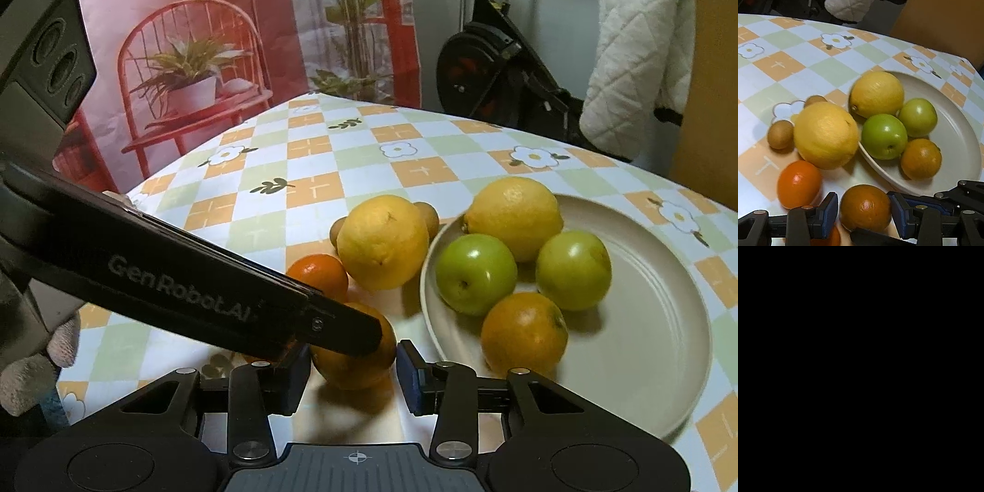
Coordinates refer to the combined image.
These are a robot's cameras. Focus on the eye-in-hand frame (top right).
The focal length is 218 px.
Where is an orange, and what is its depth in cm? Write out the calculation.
Pixel: (865, 208)
Opposite edges: (864, 228), (866, 184)
Size in pixels = √((866 − 864)² + (228 − 184)²) = 44 px
Actual size ≈ 3.2 cm
Depth = focal length × actual size / size in pixels = 218 × 3.2 / 44 = 15.9 cm
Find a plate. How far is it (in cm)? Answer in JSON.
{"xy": [961, 130], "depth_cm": 30.3}
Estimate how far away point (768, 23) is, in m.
0.324
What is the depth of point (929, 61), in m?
0.444
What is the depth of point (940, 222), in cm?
8.8
